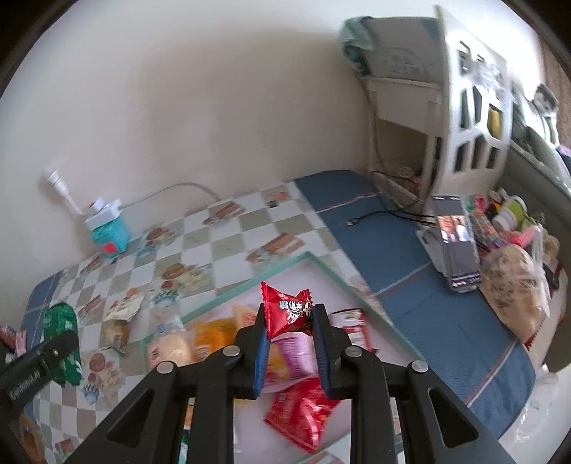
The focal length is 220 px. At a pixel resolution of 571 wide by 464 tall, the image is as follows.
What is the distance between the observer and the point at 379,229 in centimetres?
39.2

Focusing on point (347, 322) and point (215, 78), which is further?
point (215, 78)

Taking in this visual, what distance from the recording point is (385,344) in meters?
0.237

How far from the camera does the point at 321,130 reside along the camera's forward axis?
50.4 centimetres

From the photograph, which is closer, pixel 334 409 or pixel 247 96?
pixel 334 409

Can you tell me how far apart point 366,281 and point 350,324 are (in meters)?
0.095

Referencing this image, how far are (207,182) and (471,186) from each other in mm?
666

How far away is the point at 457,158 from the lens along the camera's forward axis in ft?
1.131

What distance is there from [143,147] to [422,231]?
2.044 ft

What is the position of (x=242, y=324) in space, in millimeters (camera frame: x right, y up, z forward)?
(-54, -83, 239)

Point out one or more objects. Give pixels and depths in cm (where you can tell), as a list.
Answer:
- green packet (61, 328)
- small red candy packet (287, 311): 10.6 cm
- stand (435, 250): 33.0 cm

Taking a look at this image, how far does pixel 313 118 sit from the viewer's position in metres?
0.477

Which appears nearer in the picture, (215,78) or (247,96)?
(215,78)

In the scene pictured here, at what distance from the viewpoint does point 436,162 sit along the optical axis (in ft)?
1.190

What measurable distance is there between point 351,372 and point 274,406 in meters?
0.168

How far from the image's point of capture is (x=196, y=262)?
38.6 cm

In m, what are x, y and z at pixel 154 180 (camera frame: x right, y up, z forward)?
(-0.325, 0.173, 0.438)

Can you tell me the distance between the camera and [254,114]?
430mm
